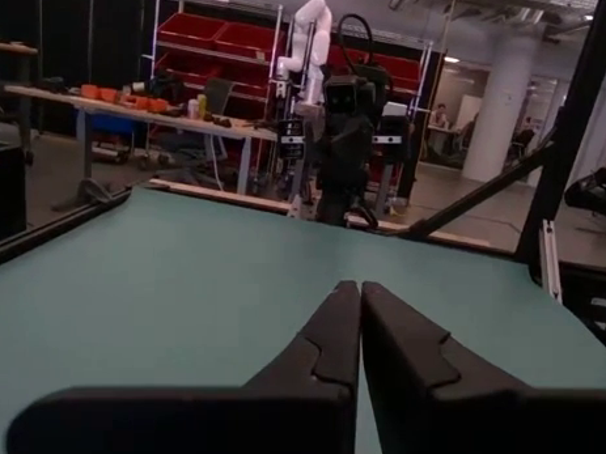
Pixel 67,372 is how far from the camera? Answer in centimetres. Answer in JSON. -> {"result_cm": 34.3}
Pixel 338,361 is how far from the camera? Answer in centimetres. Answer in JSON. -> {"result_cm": 6.4}
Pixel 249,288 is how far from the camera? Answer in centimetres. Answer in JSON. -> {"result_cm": 52.3}
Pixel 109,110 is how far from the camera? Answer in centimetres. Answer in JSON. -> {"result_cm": 282.1}
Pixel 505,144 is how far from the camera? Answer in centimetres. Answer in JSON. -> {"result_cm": 508.3}
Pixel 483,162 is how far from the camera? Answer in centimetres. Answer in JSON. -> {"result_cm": 518.7}
